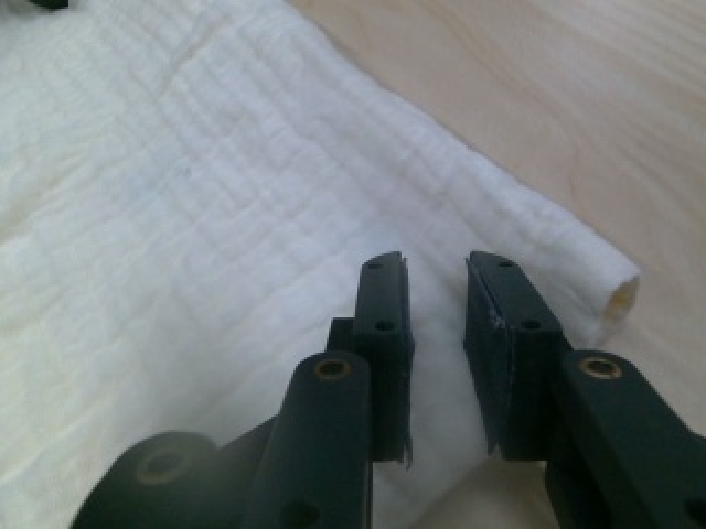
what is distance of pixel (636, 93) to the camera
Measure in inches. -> about 5.2 in
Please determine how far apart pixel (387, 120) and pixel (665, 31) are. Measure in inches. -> about 3.7 in
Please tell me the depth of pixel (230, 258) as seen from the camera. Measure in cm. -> about 12.0 cm
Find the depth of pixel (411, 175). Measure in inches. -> about 4.6 in
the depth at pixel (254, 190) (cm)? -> about 13.5 cm
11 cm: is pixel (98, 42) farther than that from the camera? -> yes
